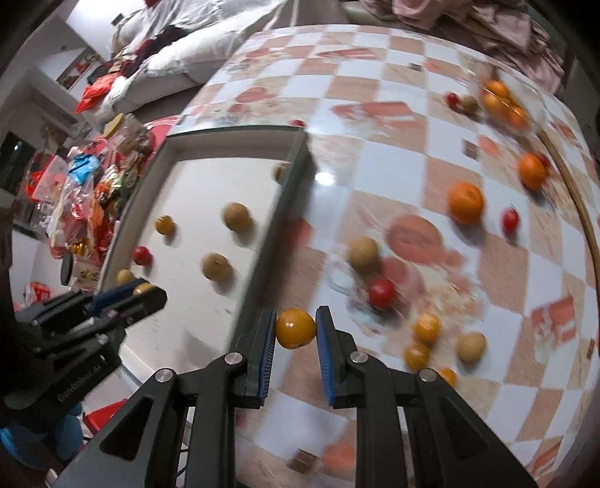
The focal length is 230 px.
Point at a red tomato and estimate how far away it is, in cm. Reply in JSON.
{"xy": [382, 288], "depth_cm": 15.5}
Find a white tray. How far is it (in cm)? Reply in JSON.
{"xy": [198, 172], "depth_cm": 25.5}
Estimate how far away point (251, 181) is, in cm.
22.8
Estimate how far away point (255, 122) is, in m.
0.256
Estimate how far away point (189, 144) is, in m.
0.263
